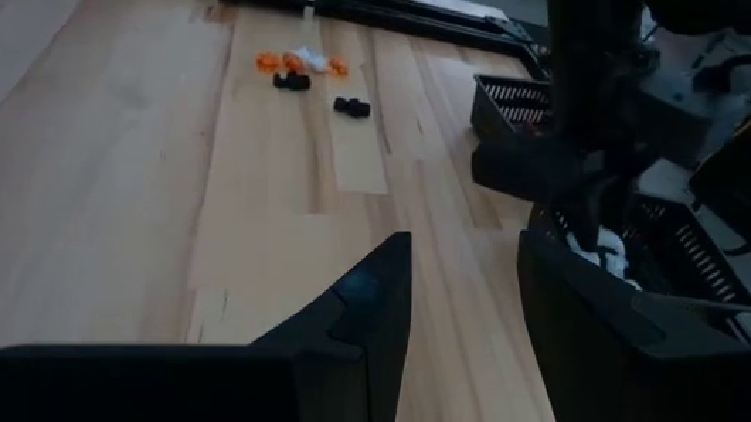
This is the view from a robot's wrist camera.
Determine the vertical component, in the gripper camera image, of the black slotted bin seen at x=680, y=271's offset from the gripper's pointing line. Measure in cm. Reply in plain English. To line the gripper up with the black slotted bin seen at x=680, y=271 in its own frame, it must move 16.5 centimeters down.
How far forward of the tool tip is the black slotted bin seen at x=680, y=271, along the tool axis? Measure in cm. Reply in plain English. The black slotted bin seen at x=680, y=271 lies ahead of the gripper tips, along the gripper axis, by 24.0 centimeters.
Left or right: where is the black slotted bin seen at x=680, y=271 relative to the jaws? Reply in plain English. Relative to the gripper, the black slotted bin seen at x=680, y=271 is on the right.
